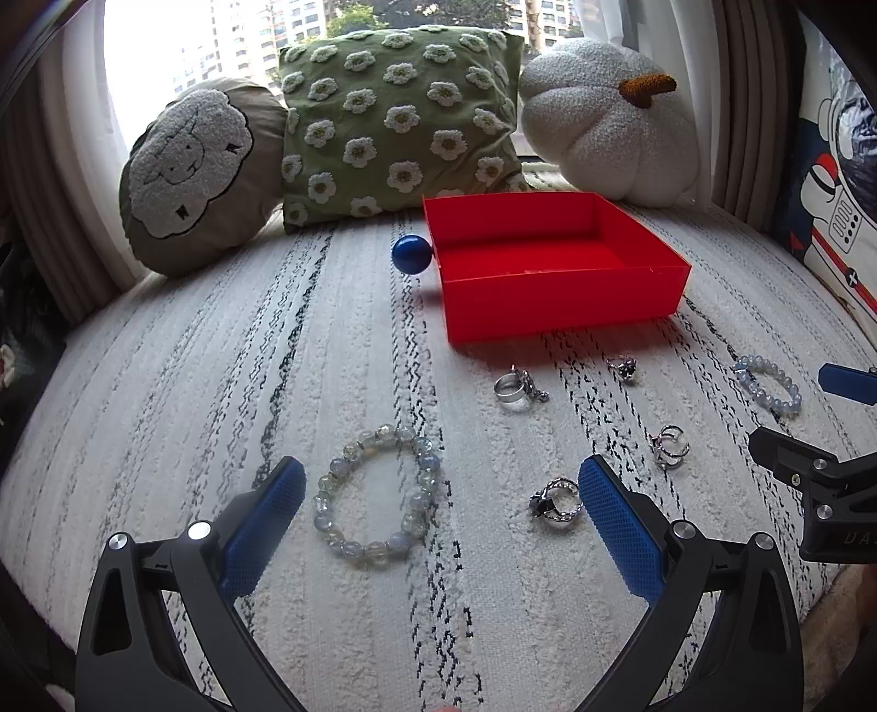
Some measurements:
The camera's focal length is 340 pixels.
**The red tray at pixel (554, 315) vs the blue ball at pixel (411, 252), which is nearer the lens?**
the red tray

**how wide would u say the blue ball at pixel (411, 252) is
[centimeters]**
Around 3.3 cm, I'd say.

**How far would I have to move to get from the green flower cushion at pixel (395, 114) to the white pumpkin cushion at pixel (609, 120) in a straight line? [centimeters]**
Around 30.7 cm.

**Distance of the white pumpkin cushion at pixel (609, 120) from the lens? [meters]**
About 0.348 m.

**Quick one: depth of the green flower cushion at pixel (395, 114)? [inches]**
Estimated at 13.9 in.

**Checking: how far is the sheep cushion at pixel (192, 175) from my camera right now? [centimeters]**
It's roughly 33.7 cm from the lens.

